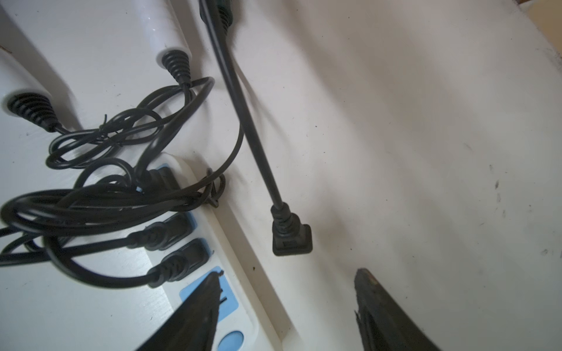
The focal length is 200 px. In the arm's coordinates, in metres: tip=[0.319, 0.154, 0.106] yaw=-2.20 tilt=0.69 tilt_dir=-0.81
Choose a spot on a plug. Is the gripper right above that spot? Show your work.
Plug: pixel (178, 265)
Where the gripper would land: (271, 252)
Error right in the image: about -0.069 m
Error up in the image: about -0.002 m
Image right, in the arm's axes = (cos(yaw), sin(yaw)) = (cos(-2.20), sin(-2.20)) = (-0.589, -0.808)
Image up, in the arm's axes = (-sin(yaw), cos(yaw)) = (0.808, -0.589)
Move = error right * image right + error up * image up = -0.069 * (-0.589, -0.808) + (-0.002) * (0.808, -0.589) = (0.039, 0.057) m
Target = tip + move = (0.319, 0.154) + (0.039, 0.057) = (0.358, 0.211) m
Distance to move = sqrt(0.039^2 + 0.057^2) = 0.069 m
Lined up (within 0.02 m)? 0.069 >= 0.02, so no
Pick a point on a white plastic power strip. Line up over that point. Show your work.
White plastic power strip: pixel (244, 329)
Where the gripper would land: (271, 252)
Error right in the image: about -0.020 m
Error up in the image: about -0.048 m
Image right, in the arm's axes = (cos(yaw), sin(yaw)) = (cos(-2.20), sin(-2.20)) = (-0.589, -0.808)
Image up, in the arm's axes = (-sin(yaw), cos(yaw)) = (0.808, -0.589)
Move = error right * image right + error up * image up = -0.020 * (-0.589, -0.808) + (-0.048) * (0.808, -0.589) = (-0.027, 0.044) m
Target = tip + move = (0.319, 0.154) + (-0.027, 0.044) = (0.292, 0.198) m
Distance to move = sqrt((-0.027)^2 + 0.044^2) = 0.052 m
Already lined up (within 0.02 m)? 0.052 >= 0.02, so no
